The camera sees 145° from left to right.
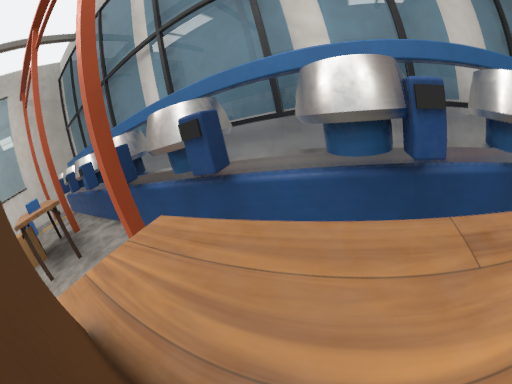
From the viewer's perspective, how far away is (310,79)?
0.87 metres

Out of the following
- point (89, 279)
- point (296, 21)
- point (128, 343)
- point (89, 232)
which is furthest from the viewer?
point (89, 232)

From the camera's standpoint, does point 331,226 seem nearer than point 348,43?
Yes

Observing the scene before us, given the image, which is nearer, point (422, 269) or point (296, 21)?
point (422, 269)

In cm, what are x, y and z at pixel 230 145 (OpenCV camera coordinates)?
(-34.9, -63.7, 269.9)

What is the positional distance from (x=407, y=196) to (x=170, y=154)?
1.71m

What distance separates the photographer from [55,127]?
14.267 feet

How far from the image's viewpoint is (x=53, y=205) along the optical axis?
58.34 inches

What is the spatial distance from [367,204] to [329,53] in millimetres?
1113

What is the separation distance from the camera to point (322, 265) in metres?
0.20

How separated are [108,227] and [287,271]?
131.64 inches

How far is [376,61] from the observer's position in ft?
2.21

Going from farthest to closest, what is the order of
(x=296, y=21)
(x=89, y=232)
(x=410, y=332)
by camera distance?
(x=89, y=232)
(x=296, y=21)
(x=410, y=332)

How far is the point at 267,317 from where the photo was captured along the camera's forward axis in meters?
0.16

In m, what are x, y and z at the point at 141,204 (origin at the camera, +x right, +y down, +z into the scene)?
(-1.340, 0.146, 2.100)

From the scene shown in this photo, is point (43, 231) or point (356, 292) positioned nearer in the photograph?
point (356, 292)

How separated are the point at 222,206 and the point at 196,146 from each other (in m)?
0.57

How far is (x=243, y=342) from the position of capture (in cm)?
13.7

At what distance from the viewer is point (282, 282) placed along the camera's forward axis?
0.20 metres

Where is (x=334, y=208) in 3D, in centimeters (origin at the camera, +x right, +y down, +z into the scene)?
(50.2, 10.6, 122.2)

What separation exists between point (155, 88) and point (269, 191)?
2838mm

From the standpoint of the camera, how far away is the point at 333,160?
1196 millimetres

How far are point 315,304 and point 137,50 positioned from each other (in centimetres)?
394.4
